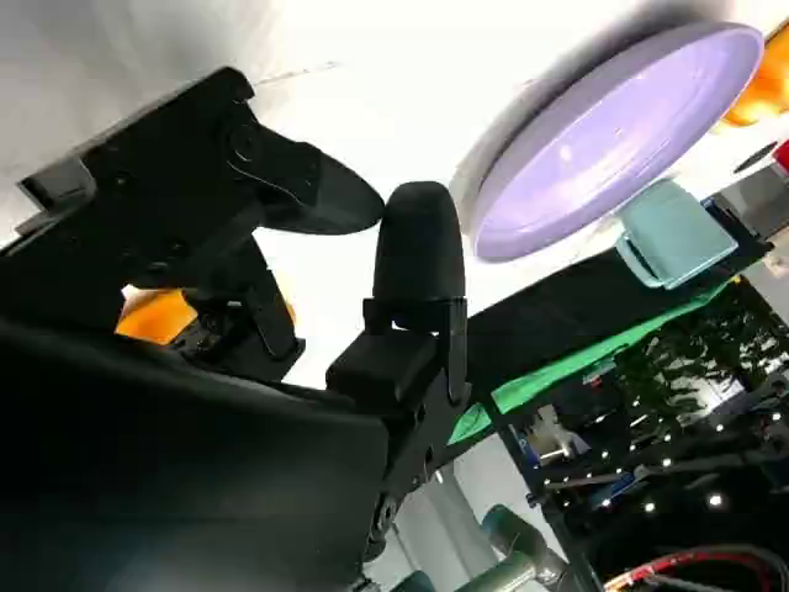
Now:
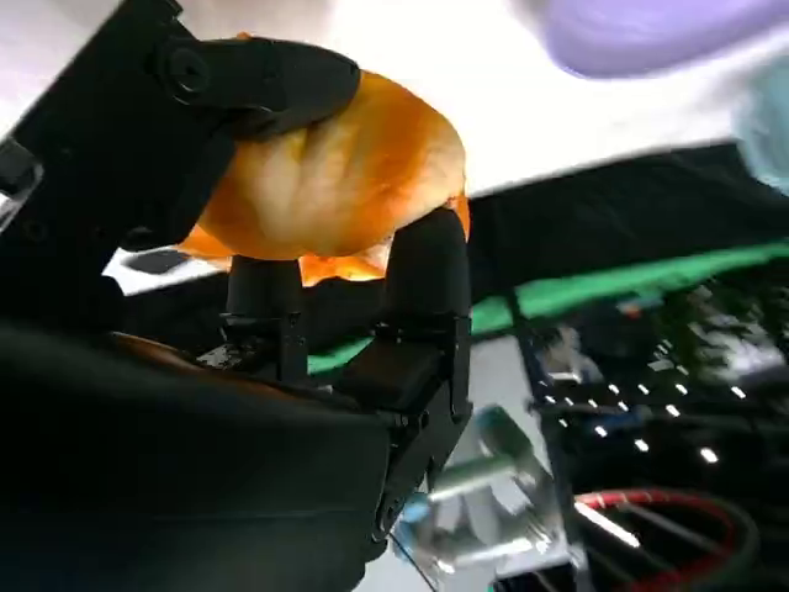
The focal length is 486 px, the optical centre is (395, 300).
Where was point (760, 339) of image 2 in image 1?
[719, 374]
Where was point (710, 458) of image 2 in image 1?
[719, 504]
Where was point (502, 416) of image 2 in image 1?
[507, 514]
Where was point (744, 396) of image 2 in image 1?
[726, 433]
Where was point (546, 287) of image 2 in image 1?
[516, 384]
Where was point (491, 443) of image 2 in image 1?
[503, 546]
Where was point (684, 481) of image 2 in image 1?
[704, 535]
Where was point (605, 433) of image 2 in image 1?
[611, 504]
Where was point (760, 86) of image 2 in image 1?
[625, 219]
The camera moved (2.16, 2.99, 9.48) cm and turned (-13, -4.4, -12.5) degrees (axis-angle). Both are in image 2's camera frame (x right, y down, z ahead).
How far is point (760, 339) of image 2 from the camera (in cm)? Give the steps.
Same point in image 1: (719, 374)
Lens distortion: small
With the camera's turn undone = (719, 374) rotated by (13, 4.4, 12.5) degrees = (754, 339)
Disparity in x = 754 - 760 = -6 px, too small to triangulate
Depth by eye ≈ 376.6 cm
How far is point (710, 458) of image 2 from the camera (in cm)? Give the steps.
Same point in image 1: (719, 504)
Lens distortion: small
With the camera's turn undone = (719, 504) rotated by (13, 4.4, 12.5) degrees = (706, 456)
Disparity in x = 706 - 710 = -4 px, too small to triangulate
Depth by eye ≈ 432.5 cm
